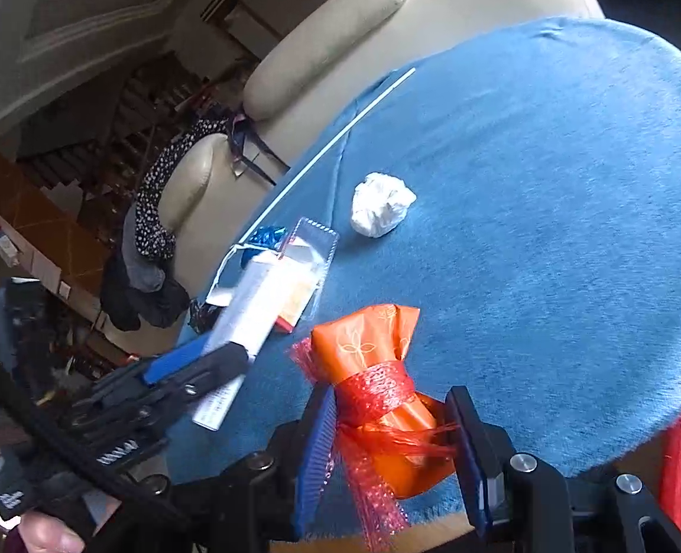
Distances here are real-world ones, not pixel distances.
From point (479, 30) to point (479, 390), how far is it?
79.1 cm

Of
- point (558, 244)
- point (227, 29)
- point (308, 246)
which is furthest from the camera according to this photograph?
point (227, 29)

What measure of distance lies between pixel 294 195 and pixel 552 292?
56.3cm

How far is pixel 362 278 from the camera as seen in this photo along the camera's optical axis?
31.2cm

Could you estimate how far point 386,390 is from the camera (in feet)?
0.369

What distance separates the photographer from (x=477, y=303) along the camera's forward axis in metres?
0.201

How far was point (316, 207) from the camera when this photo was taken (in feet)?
1.711

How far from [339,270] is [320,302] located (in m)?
0.037

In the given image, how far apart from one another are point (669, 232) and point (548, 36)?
398 mm

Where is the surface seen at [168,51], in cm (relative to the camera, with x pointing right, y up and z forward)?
(-258.5, 323.1, 408.4)

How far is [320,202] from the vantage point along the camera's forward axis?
52.8cm

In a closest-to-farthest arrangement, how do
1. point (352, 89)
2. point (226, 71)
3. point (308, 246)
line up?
point (308, 246)
point (352, 89)
point (226, 71)

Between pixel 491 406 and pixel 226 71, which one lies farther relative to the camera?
pixel 226 71

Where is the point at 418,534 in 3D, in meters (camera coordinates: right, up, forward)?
(0.033, -0.122, 0.138)

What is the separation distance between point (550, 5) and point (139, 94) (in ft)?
14.402

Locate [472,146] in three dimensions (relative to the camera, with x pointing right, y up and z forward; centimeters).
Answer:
(12.1, 12.5, 31.3)

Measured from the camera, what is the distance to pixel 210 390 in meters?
0.165

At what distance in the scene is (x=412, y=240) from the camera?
0.291 m

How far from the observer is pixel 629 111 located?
184 mm

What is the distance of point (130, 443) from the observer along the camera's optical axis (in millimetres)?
126

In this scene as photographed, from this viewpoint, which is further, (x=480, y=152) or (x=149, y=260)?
(x=149, y=260)

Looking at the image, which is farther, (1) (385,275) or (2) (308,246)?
(2) (308,246)

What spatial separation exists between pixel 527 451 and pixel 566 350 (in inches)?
1.98
